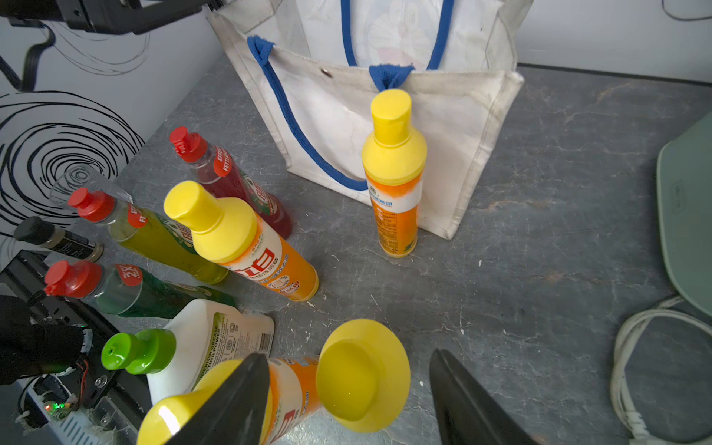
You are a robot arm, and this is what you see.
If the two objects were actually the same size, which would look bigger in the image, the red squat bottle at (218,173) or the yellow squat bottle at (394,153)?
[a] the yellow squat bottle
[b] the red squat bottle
[a] the yellow squat bottle

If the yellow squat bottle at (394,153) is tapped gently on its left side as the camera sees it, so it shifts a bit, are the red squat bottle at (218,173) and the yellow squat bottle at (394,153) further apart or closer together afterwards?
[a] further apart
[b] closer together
[a] further apart

